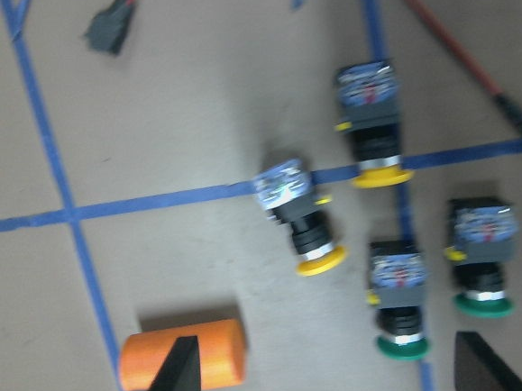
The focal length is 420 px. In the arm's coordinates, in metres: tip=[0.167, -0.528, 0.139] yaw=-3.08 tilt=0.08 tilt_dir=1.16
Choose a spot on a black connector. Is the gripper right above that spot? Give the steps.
Black connector: at (106, 31)
Where the gripper would land: (317, 246)
Gap right in the picture ≈ -0.134 m
Gap up in the picture ≈ 0.141 m
Picture right, in the arm's axes = (cos(yaw), sin(yaw)) = (cos(-3.08), sin(-3.08)) = (-0.998, -0.062)
Picture up, in the arm's axes = (-sin(yaw), cos(yaw)) = (0.062, -0.998)
Move = gap right × picture right + gap up × picture up = -0.134 × (-0.998, -0.062) + 0.141 × (0.062, -0.998) = (0.142, -0.132) m
Goal = tip + move = (0.167, -0.528) + (0.142, -0.132) = (0.309, -0.660) m
Length of the move = √(0.142² + (-0.132)²) = 0.194 m
Lined up (within 0.02 m)? 0.194 ≥ 0.02, so no
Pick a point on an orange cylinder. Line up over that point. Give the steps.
Orange cylinder: at (221, 338)
Where the gripper would land: (317, 246)
Gap right in the picture ≈ -0.067 m
Gap up in the picture ≈ -0.064 m
Picture right, in the arm's axes = (cos(yaw), sin(yaw)) = (cos(-3.08), sin(-3.08)) = (-0.998, -0.062)
Picture up, in the arm's axes = (-sin(yaw), cos(yaw)) = (0.062, -0.998)
Move = gap right × picture right + gap up × picture up = -0.067 × (-0.998, -0.062) + (-0.064) × (0.062, -0.998) = (0.063, 0.068) m
Goal = tip + move = (0.167, -0.528) + (0.063, 0.068) = (0.230, -0.460) m
Length of the move = √(0.063² + 0.068²) = 0.093 m
Lined up before the move (within 0.02 m)? 0.093 ≥ 0.02, so no
